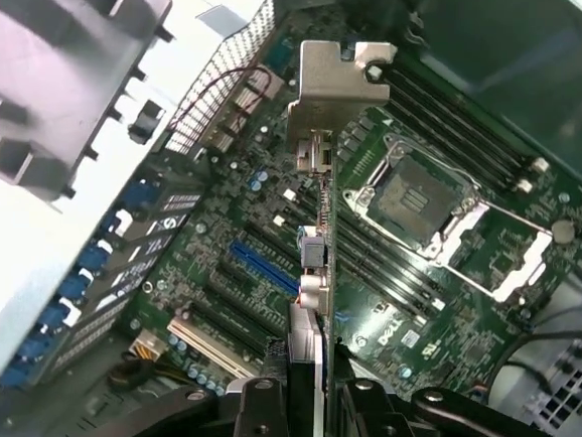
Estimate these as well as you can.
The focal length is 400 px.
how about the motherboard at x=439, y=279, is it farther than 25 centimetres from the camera Yes
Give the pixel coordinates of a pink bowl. Pink bowl not found
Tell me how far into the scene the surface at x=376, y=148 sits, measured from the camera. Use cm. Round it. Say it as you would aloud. Thirty-two centimetres
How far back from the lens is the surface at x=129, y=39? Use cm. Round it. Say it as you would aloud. Thirty-three centimetres
